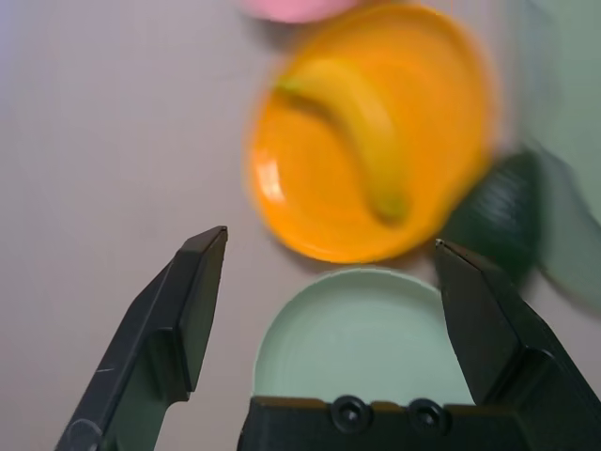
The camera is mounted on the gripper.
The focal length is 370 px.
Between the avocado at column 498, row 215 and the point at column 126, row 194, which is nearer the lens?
the avocado at column 498, row 215
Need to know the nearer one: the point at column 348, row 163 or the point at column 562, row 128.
the point at column 562, row 128
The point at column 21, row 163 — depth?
approx. 71 centimeters
